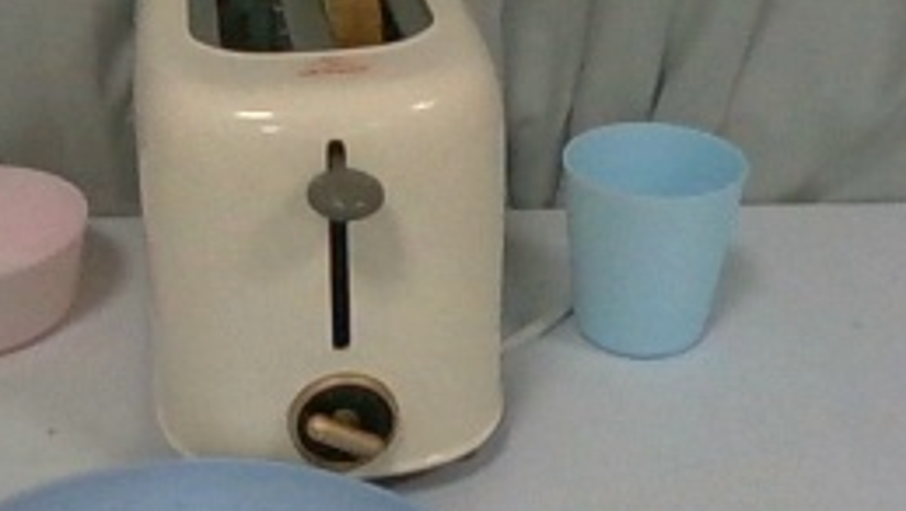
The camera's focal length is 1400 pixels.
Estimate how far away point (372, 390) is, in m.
0.496
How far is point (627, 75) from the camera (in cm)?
66.5
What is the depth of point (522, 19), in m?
0.657
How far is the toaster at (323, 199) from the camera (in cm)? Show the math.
Actual size ≈ 12.7 cm
Opposite edges: (141, 199), (501, 199)
Apparent size = 501 − 141 = 360 px
Depth = focal length × actual size / apparent size = 1400 × 12.7 / 360 = 49.4 cm
